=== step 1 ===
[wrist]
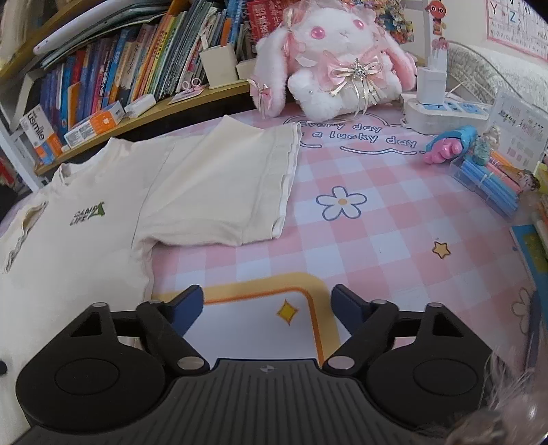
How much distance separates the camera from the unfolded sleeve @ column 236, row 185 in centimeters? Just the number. 26
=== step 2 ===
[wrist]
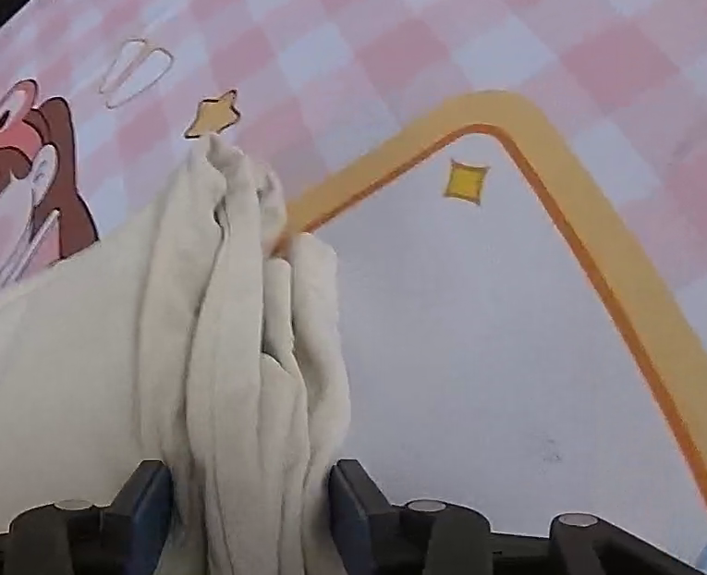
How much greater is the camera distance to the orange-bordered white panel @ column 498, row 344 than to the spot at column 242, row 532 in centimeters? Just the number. 4
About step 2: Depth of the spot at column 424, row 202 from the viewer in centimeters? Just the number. 19
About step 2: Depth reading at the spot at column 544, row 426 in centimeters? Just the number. 15
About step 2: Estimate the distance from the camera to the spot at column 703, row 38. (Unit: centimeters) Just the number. 17
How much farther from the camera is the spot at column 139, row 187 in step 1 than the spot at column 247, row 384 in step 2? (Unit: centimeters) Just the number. 17
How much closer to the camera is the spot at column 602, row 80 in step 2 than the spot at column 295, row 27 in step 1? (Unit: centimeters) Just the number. 7
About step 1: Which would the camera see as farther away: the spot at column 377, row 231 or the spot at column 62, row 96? spot at column 62, row 96
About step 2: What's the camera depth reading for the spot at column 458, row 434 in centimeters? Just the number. 16
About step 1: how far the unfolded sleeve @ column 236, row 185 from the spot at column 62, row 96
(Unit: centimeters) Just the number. 52
